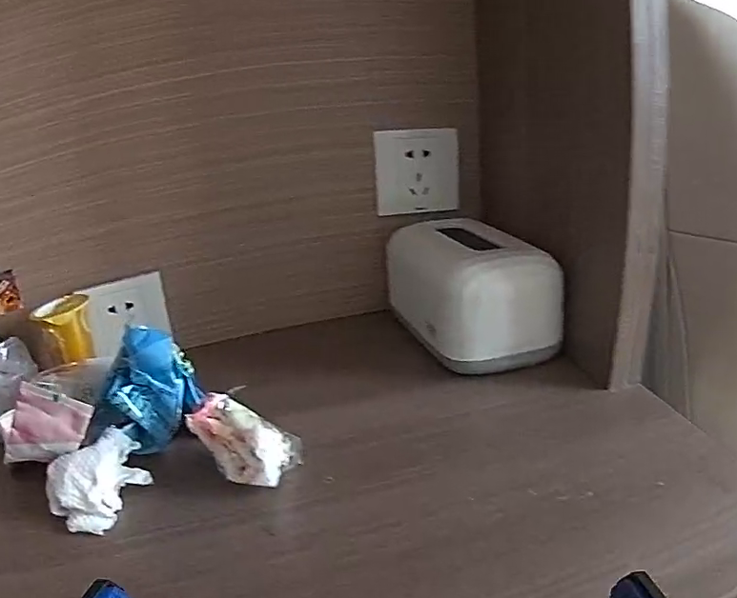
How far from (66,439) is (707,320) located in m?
0.609

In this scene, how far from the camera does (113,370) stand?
381 mm

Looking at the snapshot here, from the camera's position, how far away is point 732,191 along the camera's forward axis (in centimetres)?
52.5

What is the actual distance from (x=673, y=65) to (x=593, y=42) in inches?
8.64

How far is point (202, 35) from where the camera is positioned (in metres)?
0.474

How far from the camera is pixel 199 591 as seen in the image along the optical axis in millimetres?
266

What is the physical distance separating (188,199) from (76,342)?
0.162 m

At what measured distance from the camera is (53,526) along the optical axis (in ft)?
1.047

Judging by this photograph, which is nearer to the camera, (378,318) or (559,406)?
(559,406)

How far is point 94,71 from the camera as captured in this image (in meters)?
0.454

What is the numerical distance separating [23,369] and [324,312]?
0.974 feet

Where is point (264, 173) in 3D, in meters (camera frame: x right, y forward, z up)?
(-0.095, 0.532, 0.119)

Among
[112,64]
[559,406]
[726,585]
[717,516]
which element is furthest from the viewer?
[112,64]

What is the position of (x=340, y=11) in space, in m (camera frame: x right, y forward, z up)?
(-0.025, 0.502, 0.272)

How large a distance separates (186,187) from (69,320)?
159mm

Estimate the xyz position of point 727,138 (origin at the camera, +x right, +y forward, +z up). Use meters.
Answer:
(0.367, 0.515, 0.187)

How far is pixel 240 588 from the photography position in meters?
0.269

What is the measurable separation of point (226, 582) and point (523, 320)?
0.981ft

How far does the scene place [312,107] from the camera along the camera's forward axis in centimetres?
52.5

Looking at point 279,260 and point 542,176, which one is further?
point 279,260

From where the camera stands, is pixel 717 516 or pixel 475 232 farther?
pixel 475 232

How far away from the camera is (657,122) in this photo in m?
0.369

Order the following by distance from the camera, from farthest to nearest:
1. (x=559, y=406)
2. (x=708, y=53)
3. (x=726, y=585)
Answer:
(x=708, y=53)
(x=559, y=406)
(x=726, y=585)
